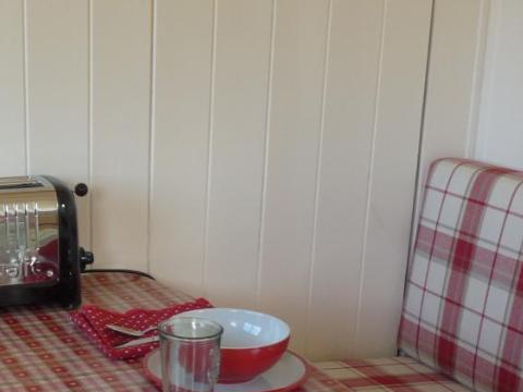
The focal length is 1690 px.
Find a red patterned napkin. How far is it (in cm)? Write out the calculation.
Pixel: (129, 320)
Edges: (81, 331), (209, 304)
Apparent size = sqrt((209 - 81)**2 + (331 - 304)**2) = 131 px
True size ~ 17.7 cm
Depth = focal length * true size / apparent size = 1690 * 17.7 / 131 = 228.3 cm
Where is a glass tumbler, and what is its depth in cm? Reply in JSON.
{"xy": [189, 370], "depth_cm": 194.3}
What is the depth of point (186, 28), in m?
2.580
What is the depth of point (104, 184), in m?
2.624
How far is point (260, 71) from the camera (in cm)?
265.3
